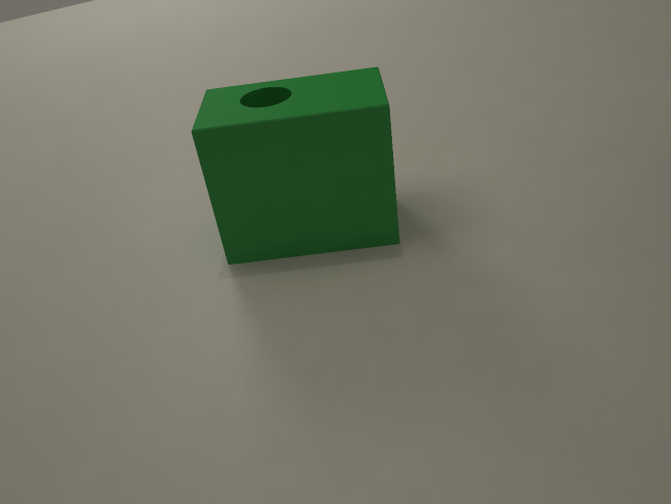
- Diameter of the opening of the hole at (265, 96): 0.8 inches
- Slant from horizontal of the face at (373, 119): 90 degrees
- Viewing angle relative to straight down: 55 degrees
